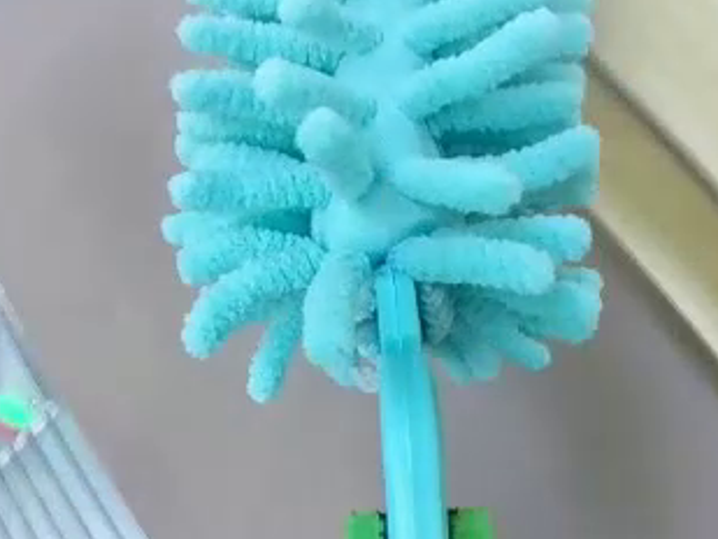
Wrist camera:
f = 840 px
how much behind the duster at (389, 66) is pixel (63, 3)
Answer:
Approximately 0.576 metres.
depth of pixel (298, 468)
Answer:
It's about 0.560 metres away.
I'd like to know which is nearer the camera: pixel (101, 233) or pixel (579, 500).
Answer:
Pixel (579, 500), it seems.
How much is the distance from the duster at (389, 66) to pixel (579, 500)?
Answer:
0.428 metres or so.
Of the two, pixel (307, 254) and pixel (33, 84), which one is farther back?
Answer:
Probably pixel (33, 84).
